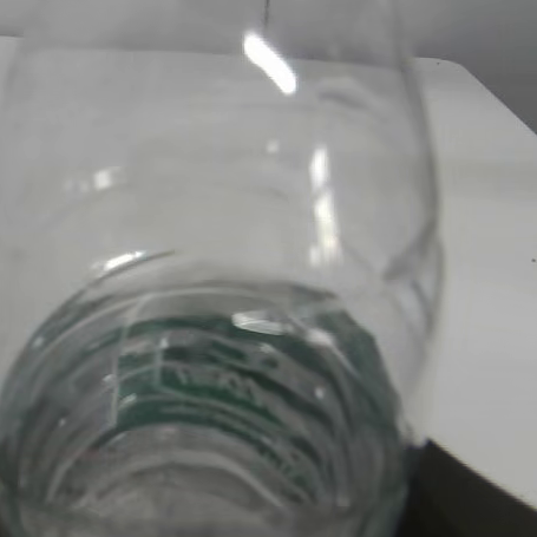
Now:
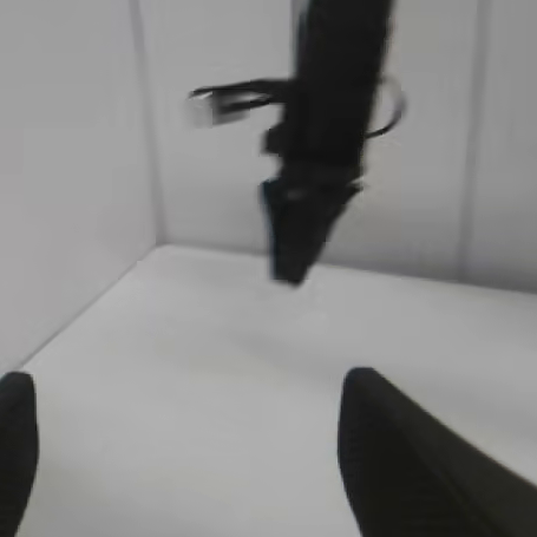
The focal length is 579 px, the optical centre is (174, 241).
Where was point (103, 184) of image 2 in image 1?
out of view
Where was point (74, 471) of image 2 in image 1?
out of view
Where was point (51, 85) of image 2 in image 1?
out of view
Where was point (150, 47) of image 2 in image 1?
out of view
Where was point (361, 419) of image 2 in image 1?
on the gripper
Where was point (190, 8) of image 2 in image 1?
out of view
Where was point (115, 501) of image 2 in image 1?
out of view
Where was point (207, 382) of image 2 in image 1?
out of view
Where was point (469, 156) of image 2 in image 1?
out of view
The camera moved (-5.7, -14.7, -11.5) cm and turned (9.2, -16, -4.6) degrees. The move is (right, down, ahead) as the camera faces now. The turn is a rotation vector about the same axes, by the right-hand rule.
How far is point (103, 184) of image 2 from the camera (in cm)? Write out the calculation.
In image 1: out of view, so can't triangulate
Depth ≈ 73.9 cm
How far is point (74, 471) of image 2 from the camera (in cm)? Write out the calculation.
In image 1: out of view, so can't triangulate
Depth ≈ 45.3 cm
